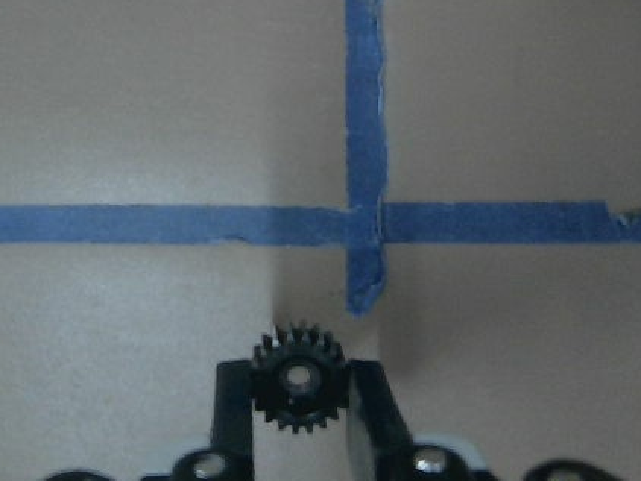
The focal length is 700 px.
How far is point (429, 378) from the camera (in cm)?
17.0
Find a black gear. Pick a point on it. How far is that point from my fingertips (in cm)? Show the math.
Where the fingertips would meet: pixel (299, 410), depth ≈ 16.0 cm
Black gear: pixel (298, 364), depth ≈ 15.3 cm
Forward = object depth - fingertip depth = 15.3 - 16.0 = -0.7 cm
Right of the fingertips ≈ -0.1 cm
Down from the fingertips ≈ -1.3 cm
Distance = sqrt(forward^2 + right^2 + down^2) = sqrt((-0.7)^2 + (-0.1)^2 + (-1.3)^2) = 1.5 cm
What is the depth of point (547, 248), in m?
0.165
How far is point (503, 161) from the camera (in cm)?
16.5
